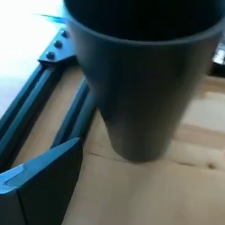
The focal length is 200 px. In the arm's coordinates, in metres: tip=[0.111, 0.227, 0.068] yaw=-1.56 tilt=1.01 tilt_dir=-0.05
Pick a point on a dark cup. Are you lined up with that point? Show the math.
Dark cup: at (144, 74)
Where the gripper would land if it went straight down: (144, 191)
Gap right in the picture: about -0.011 m
Gap up in the picture: about 0.011 m
Picture right, in the arm's axes = (cos(yaw), sin(yaw)) = (cos(-1.56), sin(-1.56)) = (0.011, -1.000)
Picture up, in the arm's axes = (-sin(yaw), cos(yaw)) = (1.000, 0.011)
Move = gap right * picture right + gap up * picture up = -0.011 * (0.011, -1.000) + 0.011 * (1.000, 0.011) = (0.011, 0.011) m
New position = tip + move = (0.111, 0.227) + (0.011, 0.011) = (0.122, 0.238) m
Distance to move = sqrt(0.011^2 + 0.011^2) = 0.016 m
Lined up (within 0.02 m)? 0.016 < 0.02, so yes
